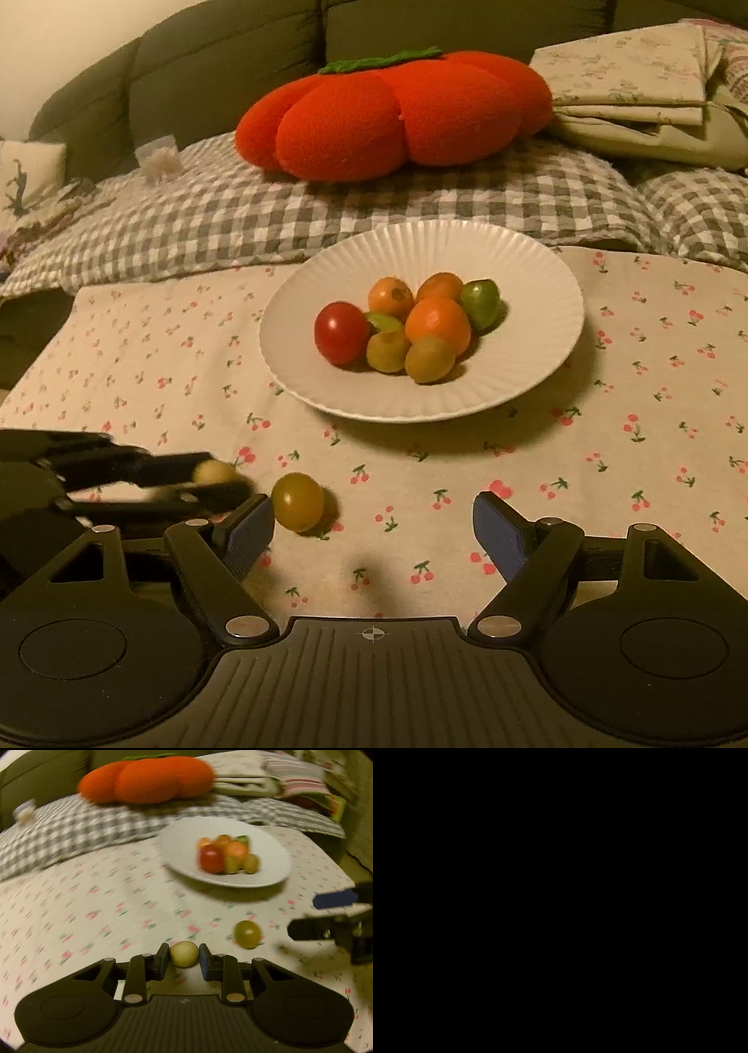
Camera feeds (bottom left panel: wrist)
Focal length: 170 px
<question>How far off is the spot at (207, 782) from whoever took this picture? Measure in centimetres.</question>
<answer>31.4</answer>
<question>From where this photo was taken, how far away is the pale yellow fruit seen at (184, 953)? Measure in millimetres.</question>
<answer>139</answer>
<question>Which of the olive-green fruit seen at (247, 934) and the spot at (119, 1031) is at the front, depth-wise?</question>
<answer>spot at (119, 1031)</answer>
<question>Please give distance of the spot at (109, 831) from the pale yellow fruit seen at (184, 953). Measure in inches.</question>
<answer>10.9</answer>
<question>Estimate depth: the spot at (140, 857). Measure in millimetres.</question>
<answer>277</answer>
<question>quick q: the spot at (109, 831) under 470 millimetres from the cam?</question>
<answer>yes</answer>
